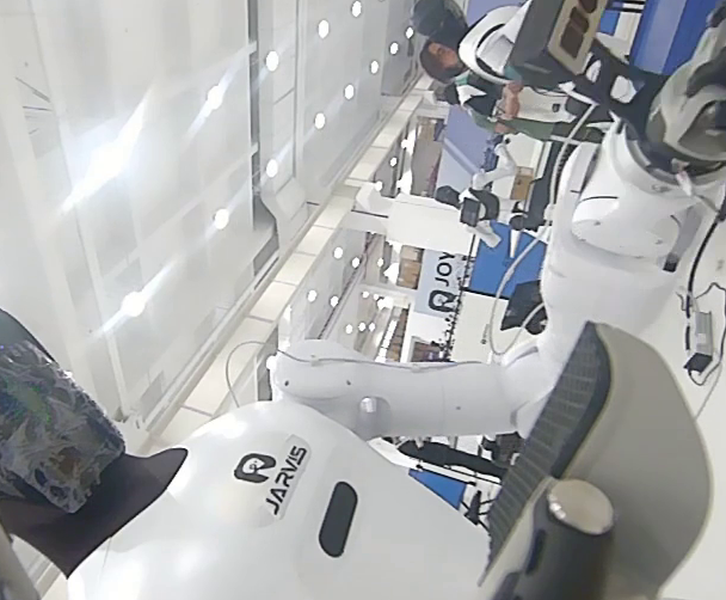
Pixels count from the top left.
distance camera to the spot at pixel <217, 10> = 545 cm
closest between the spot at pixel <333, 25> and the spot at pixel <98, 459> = the spot at pixel <98, 459>
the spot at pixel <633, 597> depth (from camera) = 8 cm
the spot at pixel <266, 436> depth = 50 cm
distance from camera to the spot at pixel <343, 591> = 41 cm
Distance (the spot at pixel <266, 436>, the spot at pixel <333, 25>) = 783 cm
